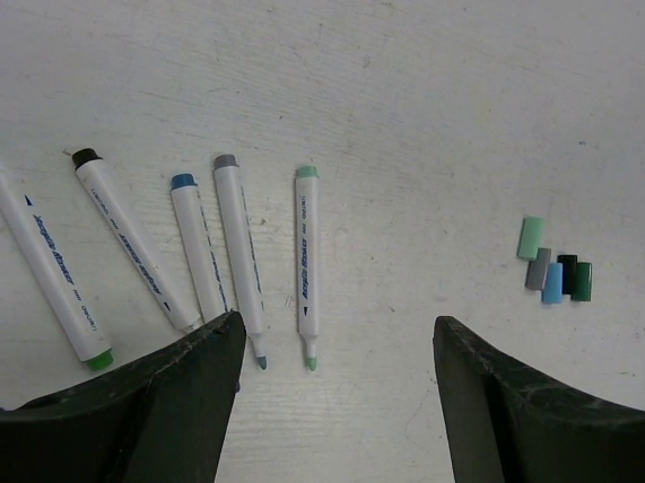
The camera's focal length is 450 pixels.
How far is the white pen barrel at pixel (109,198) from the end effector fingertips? 12.7 cm
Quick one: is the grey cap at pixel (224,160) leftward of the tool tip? yes
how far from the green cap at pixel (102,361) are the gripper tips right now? 12.3 cm
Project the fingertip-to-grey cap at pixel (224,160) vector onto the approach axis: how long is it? 10.3 cm
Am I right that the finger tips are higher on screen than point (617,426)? yes
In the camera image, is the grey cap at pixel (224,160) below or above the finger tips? above
